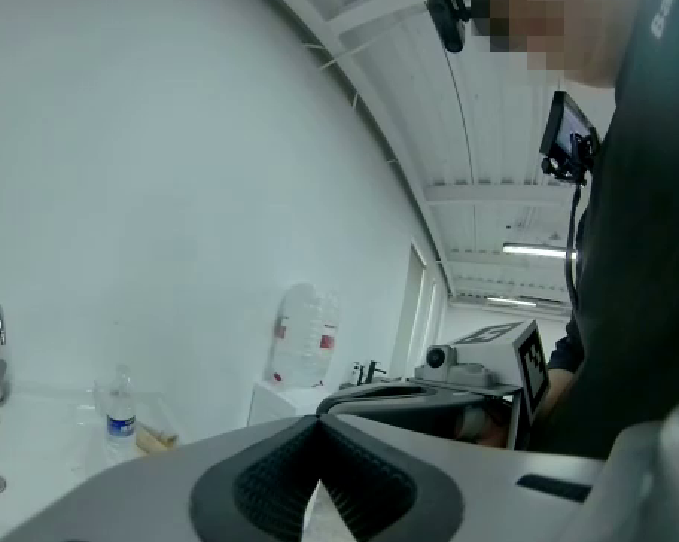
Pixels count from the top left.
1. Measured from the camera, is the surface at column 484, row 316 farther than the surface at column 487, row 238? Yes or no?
yes
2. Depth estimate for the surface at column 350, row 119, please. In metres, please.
1.544 m
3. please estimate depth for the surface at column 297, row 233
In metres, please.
1.109 m
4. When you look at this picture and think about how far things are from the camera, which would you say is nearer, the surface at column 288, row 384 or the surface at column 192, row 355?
the surface at column 192, row 355
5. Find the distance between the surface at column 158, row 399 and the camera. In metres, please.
0.510 m
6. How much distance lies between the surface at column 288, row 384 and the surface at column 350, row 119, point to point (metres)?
1.767 m
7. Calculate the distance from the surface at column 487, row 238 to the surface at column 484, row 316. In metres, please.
1.976 m
